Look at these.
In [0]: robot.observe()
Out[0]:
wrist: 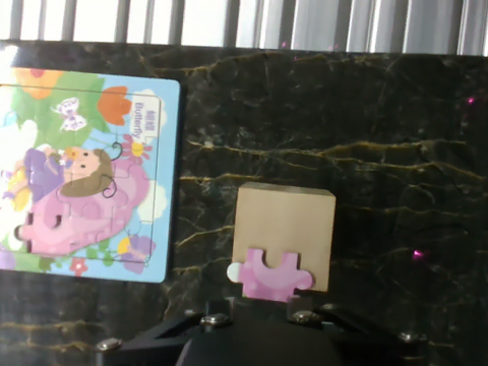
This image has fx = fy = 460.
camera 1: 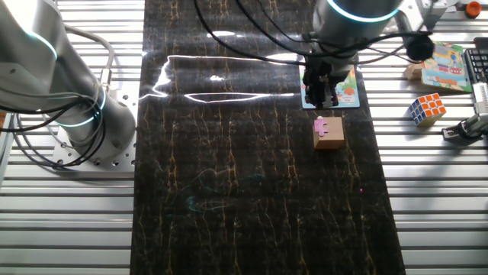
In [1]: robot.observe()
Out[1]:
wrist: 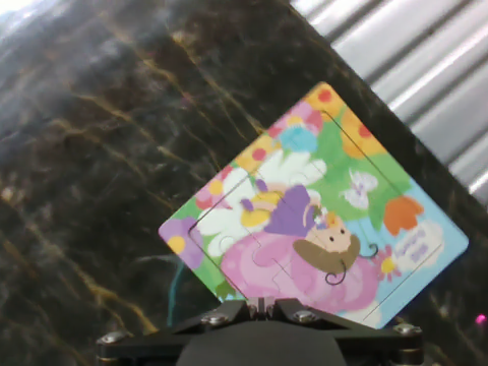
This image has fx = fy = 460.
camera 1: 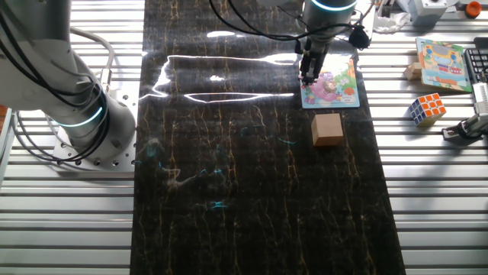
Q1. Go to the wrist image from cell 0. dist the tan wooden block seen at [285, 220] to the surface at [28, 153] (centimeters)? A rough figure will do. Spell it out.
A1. Twenty centimetres.

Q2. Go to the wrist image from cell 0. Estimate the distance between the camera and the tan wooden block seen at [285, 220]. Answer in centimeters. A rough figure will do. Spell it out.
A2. Twenty-eight centimetres.

